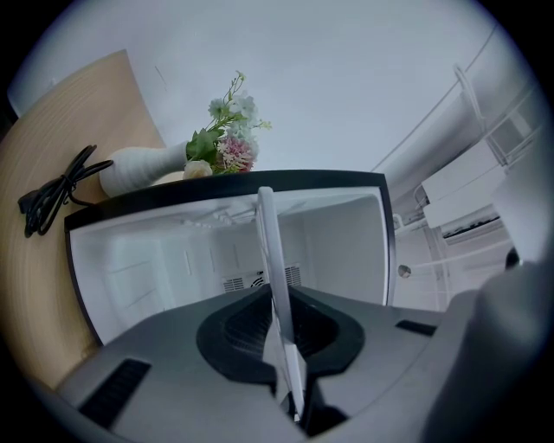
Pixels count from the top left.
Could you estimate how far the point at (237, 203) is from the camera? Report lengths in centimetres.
11.0 centimetres
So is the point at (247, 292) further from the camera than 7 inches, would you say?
nope
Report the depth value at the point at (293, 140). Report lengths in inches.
24.0 inches
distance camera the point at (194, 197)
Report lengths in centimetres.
9.7 centimetres
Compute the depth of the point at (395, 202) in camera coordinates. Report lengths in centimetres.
169.3 centimetres
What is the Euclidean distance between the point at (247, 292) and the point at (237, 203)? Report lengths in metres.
0.071 metres
